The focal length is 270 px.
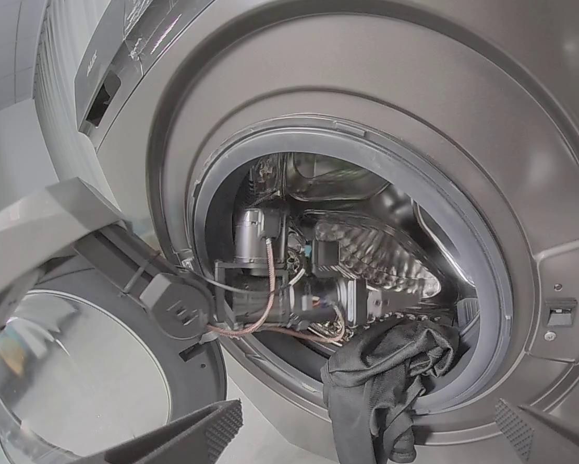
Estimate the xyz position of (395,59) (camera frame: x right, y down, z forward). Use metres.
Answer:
(0.048, -0.090, 0.120)

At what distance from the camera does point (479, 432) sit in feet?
0.623

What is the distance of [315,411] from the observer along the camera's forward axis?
1.152 ft

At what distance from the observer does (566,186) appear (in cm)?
8.8

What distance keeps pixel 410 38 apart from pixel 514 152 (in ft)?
0.251

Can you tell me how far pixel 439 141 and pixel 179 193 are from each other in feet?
0.831

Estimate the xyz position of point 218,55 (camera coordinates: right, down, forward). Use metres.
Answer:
(-0.055, -0.123, 0.179)

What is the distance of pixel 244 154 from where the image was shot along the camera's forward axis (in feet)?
0.666

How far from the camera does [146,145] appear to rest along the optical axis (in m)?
0.268

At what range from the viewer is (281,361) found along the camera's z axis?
1.128ft

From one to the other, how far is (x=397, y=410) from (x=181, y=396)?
0.296 meters

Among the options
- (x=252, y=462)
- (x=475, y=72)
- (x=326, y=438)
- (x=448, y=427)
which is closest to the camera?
(x=475, y=72)

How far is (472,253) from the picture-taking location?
133mm

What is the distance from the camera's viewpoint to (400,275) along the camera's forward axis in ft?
1.625

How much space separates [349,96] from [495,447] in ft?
1.213

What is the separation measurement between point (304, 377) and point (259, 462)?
0.425 metres

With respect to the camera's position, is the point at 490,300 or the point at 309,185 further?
the point at 309,185

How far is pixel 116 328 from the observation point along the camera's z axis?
31.4cm

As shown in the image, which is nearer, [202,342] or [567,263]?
[567,263]

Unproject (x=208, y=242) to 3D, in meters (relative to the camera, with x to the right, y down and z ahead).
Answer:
(-0.088, 0.010, 0.297)

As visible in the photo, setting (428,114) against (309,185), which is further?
(309,185)

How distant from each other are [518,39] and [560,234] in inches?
4.05

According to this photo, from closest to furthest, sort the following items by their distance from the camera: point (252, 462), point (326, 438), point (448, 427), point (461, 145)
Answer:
point (461, 145) → point (448, 427) → point (326, 438) → point (252, 462)
